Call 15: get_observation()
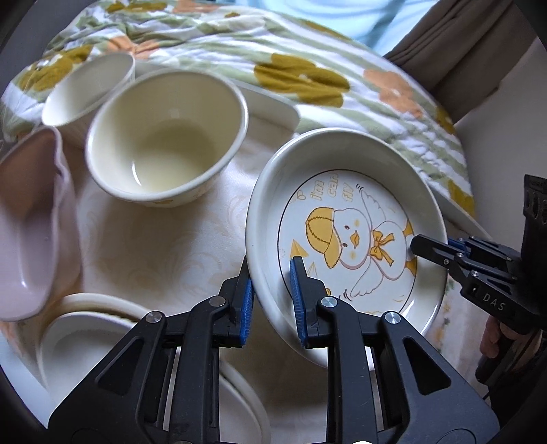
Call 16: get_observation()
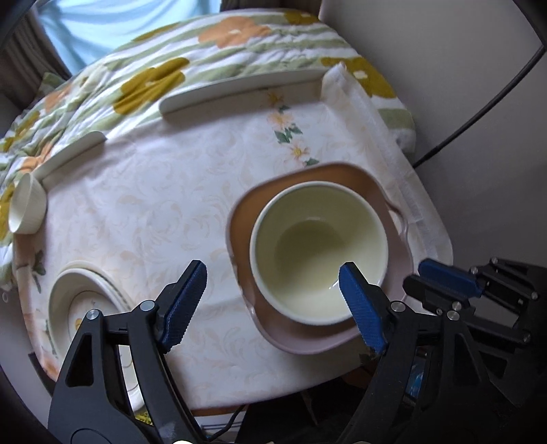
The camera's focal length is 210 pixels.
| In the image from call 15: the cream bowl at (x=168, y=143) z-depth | 16 cm |
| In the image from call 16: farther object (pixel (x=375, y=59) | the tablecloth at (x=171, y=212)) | pixel (x=375, y=59) |
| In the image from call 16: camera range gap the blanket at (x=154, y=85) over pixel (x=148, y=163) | 28 cm |
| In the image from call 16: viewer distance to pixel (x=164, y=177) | 23 cm |
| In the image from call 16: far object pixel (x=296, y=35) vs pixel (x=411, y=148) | pixel (x=296, y=35) |
